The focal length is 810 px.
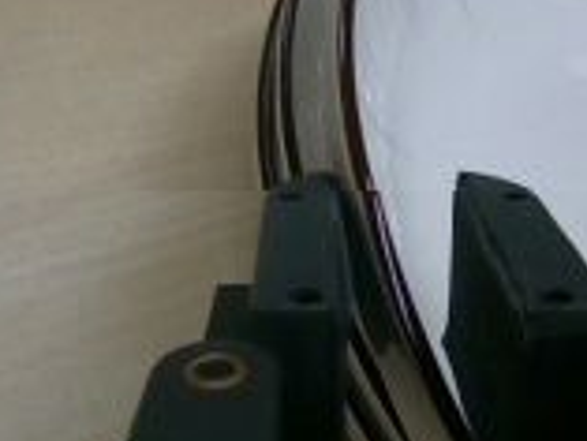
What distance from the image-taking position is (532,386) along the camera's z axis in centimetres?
7.3

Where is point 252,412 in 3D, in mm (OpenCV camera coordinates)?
(-3, 15, 63)

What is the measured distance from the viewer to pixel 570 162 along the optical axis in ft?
0.597

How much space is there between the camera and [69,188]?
0.482 feet

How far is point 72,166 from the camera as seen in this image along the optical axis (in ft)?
0.489

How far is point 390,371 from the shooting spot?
0.091m

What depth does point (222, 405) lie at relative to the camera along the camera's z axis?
0.210 ft

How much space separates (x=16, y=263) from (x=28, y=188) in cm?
1.4

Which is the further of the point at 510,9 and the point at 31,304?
the point at 510,9

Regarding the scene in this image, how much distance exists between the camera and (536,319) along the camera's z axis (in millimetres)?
72

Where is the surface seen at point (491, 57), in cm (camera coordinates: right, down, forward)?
(4.5, -3.7, 18.1)

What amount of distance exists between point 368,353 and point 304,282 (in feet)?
0.069

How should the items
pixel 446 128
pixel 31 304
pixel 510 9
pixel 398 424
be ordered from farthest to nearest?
pixel 510 9, pixel 446 128, pixel 31 304, pixel 398 424

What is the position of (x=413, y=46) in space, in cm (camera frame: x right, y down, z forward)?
(2.5, -3.7, 16.8)

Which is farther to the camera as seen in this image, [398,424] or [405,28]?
[405,28]

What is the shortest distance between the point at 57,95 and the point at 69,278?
0.036 m

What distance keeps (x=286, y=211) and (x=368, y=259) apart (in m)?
0.011

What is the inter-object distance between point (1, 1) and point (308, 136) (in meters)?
0.082

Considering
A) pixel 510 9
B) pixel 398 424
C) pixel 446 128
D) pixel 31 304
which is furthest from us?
pixel 510 9

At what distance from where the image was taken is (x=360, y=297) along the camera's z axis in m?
0.092

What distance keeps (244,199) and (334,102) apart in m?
0.067

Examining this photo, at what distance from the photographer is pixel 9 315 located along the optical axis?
0.133m
